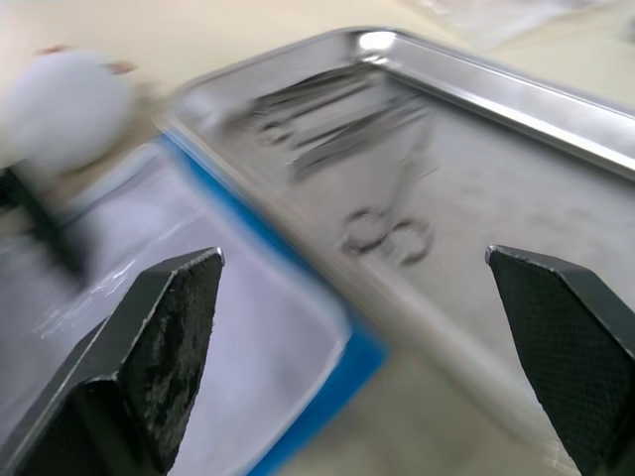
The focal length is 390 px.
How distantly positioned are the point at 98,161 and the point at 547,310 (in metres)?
0.252

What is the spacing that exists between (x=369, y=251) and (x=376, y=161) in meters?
0.074

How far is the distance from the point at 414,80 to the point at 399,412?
250mm

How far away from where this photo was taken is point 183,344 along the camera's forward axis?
0.237 ft

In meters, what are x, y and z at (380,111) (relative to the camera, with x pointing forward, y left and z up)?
(0.283, -0.046, 0.089)

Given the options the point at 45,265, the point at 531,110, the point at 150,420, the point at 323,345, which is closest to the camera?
the point at 150,420

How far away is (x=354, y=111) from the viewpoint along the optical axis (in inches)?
11.18

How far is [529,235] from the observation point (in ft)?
0.651

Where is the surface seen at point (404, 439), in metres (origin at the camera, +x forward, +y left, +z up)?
(0.128, -0.029, -0.068)

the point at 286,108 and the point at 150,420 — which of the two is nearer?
the point at 150,420

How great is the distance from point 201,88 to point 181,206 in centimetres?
11.3

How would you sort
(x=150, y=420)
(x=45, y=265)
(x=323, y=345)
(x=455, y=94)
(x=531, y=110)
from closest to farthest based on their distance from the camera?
(x=150, y=420) < (x=323, y=345) < (x=45, y=265) < (x=531, y=110) < (x=455, y=94)

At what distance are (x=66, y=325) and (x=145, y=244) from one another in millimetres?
47

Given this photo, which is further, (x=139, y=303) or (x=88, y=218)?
(x=88, y=218)

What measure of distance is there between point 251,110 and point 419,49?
0.438 feet

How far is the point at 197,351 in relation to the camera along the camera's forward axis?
0.266 feet

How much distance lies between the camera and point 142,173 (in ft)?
0.689

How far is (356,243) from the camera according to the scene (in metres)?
0.195

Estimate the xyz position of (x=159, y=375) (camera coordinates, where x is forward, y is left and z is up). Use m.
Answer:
(0.063, 0.026, -0.023)

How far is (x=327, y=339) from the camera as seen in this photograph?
143mm

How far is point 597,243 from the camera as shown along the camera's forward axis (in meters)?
0.194

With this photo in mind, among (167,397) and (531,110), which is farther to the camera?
(531,110)

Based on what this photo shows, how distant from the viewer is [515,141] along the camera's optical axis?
249 millimetres
